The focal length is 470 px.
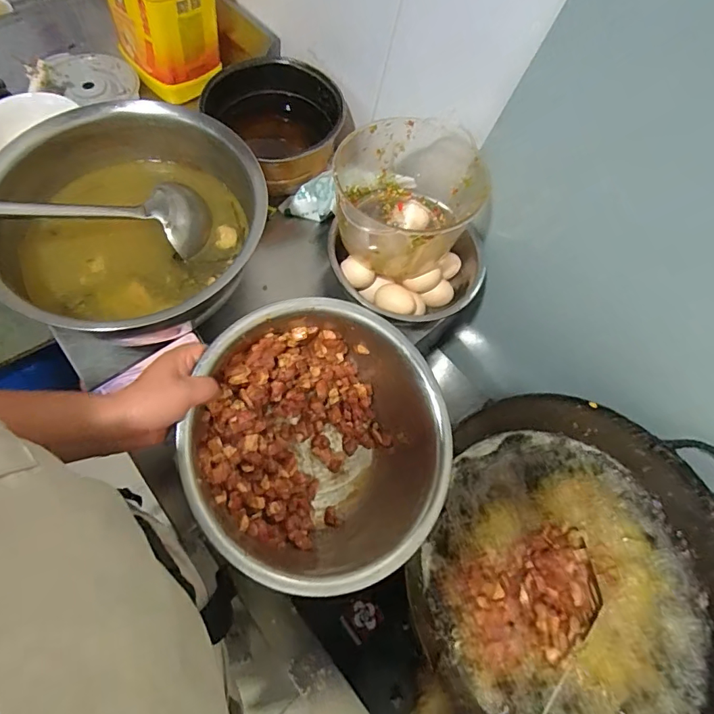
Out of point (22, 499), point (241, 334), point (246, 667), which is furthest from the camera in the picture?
point (246, 667)

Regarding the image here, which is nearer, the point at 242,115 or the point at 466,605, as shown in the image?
the point at 466,605

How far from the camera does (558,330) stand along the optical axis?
74.2cm

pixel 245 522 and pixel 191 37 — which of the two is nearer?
pixel 245 522

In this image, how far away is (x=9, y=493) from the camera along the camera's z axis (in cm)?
22.1

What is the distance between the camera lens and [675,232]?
644 millimetres

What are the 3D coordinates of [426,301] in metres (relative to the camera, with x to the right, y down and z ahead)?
(0.089, -0.080, 0.647)

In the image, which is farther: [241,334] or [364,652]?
[364,652]

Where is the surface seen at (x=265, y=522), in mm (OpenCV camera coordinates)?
(-101, 170, 518)

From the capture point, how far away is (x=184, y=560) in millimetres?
405

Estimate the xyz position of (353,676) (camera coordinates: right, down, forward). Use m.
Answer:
(-0.012, 0.378, 0.636)

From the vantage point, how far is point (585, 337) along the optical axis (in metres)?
0.74

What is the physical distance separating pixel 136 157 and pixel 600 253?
0.65 m

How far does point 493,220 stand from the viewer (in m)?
0.65

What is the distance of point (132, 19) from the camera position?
0.65 m

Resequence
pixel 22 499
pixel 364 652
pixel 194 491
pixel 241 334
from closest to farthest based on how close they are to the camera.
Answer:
pixel 22 499 < pixel 194 491 < pixel 241 334 < pixel 364 652

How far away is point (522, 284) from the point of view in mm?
719

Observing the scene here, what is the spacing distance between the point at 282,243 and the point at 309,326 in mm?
242

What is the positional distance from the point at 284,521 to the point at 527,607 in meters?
0.26

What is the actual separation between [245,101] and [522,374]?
61.9 cm

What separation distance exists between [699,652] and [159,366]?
0.61 meters

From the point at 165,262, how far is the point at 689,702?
2.324ft

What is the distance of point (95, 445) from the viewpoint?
1.283 ft
